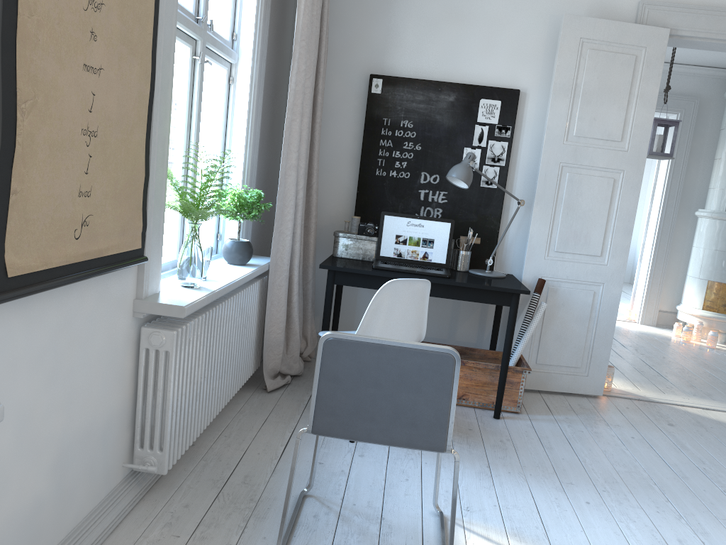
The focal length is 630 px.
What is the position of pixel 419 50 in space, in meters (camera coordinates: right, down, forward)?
(0.36, -1.49, 4.00)

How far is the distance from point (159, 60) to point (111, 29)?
37cm

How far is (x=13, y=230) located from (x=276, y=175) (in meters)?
2.78

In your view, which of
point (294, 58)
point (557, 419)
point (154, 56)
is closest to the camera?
point (154, 56)

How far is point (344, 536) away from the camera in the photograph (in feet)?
7.30

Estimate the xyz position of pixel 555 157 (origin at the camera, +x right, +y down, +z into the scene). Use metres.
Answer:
(1.19, -0.78, 3.87)

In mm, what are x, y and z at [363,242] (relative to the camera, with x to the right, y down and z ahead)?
(2, -255, 3847)

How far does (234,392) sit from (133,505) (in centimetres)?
94

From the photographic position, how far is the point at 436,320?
4.26 metres

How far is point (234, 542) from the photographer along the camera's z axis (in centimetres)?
212

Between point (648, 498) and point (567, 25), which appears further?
point (567, 25)

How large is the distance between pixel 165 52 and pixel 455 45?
2.35 meters

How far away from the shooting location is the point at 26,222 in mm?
1465

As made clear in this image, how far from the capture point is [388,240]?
12.5 ft

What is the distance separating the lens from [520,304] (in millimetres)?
4018

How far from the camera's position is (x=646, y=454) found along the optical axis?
10.9 feet

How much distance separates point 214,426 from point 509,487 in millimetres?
1397

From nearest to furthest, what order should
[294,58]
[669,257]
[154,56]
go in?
[154,56] → [294,58] → [669,257]

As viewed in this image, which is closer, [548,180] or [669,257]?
[548,180]

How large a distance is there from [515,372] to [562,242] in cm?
92

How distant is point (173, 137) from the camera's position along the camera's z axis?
265 cm

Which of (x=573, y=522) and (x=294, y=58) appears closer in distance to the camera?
(x=573, y=522)

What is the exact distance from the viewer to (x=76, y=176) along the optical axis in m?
1.64
